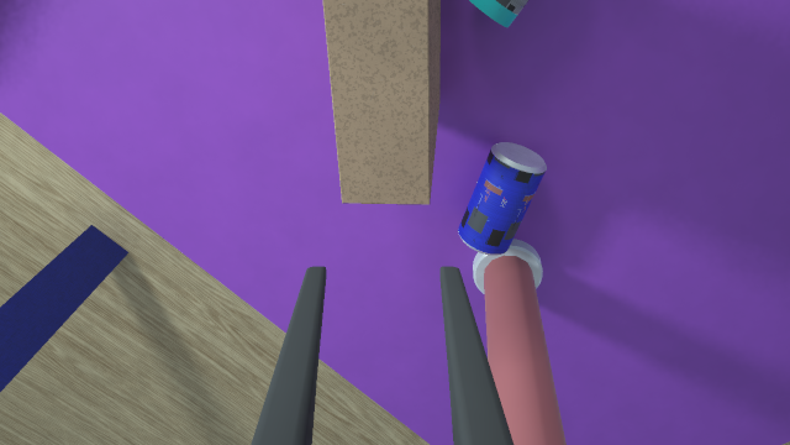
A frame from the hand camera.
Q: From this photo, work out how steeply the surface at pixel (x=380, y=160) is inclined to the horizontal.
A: 0 degrees
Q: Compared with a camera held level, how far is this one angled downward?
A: 59 degrees
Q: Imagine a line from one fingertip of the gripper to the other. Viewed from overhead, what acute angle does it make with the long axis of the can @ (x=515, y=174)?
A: 75 degrees
